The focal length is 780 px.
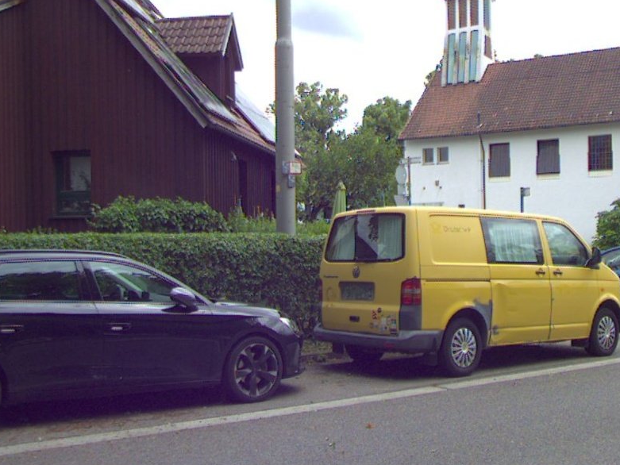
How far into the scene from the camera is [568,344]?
37.9ft

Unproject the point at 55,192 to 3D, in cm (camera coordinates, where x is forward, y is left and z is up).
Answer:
(1675, 548, 83)

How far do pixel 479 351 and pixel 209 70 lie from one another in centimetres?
1098

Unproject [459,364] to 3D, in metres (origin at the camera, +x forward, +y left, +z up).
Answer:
(9.06, -1.72, -1.47)

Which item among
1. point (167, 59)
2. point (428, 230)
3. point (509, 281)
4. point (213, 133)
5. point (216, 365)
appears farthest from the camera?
point (213, 133)

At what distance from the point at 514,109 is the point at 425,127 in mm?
6269

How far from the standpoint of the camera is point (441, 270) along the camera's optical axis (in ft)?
29.8

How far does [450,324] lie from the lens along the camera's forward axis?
9.08 metres

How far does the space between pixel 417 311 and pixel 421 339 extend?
31 centimetres

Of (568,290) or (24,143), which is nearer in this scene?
(568,290)

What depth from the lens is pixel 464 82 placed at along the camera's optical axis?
191ft

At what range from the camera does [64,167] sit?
1849 centimetres

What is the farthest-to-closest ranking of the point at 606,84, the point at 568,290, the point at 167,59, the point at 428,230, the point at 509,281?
the point at 606,84
the point at 167,59
the point at 568,290
the point at 509,281
the point at 428,230

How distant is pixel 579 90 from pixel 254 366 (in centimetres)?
4888

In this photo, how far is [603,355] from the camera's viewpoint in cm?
1034

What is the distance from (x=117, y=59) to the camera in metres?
16.3

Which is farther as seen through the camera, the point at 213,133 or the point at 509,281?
the point at 213,133

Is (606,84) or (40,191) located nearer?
(40,191)

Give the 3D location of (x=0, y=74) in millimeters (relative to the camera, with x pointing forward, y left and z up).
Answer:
(15866, 6313, 3101)

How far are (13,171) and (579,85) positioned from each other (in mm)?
44061

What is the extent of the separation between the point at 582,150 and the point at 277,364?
46.6 meters

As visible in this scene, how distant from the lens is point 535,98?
5287 centimetres

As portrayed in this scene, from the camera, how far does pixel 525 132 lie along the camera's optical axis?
2056 inches
